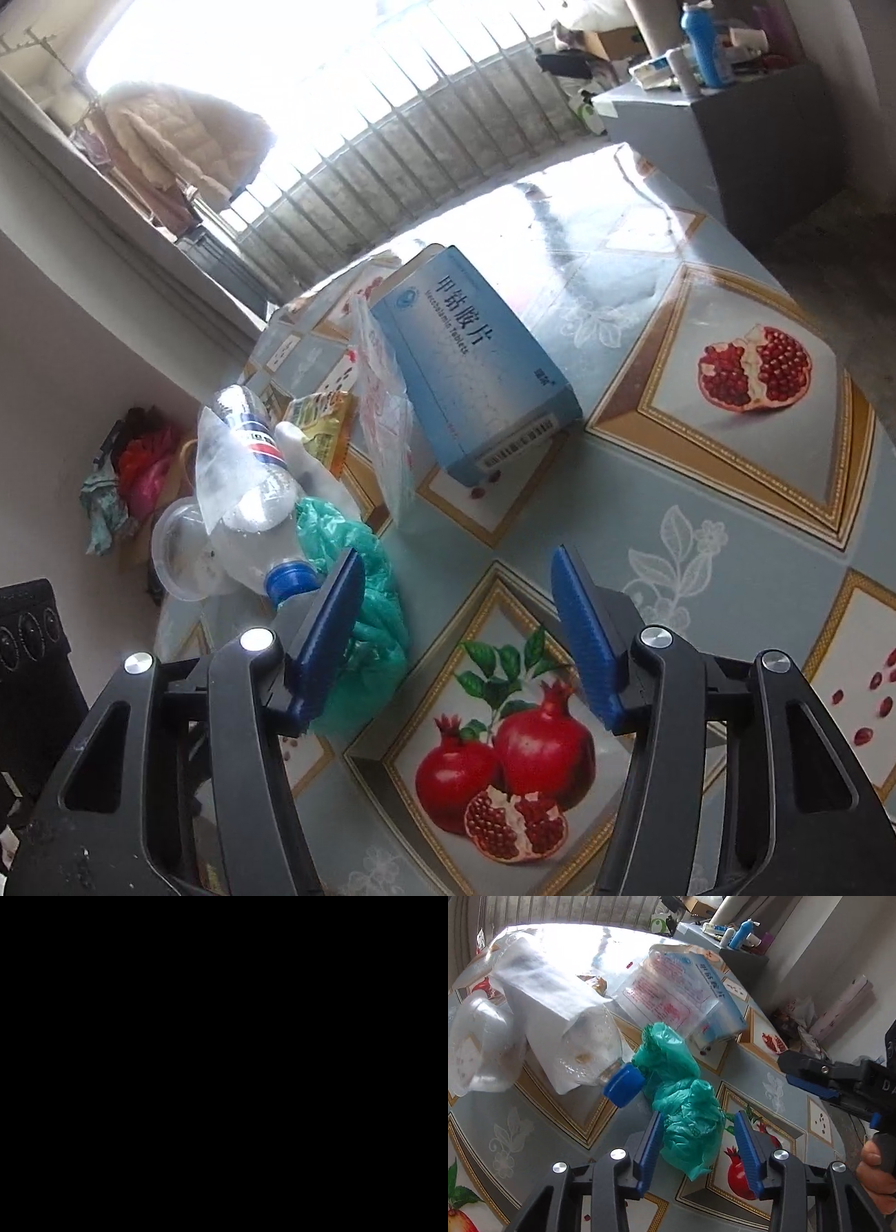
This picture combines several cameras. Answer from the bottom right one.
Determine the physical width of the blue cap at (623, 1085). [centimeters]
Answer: 3.0 centimeters
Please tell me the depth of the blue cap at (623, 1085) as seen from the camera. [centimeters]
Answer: 13.1 centimeters
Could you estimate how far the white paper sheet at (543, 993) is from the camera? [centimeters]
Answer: 10.7 centimeters
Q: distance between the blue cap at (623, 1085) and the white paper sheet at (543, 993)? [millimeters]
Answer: 94 millimeters
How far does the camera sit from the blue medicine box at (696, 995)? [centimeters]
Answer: 21.5 centimeters
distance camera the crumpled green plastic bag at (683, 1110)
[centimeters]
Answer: 11.4 centimeters
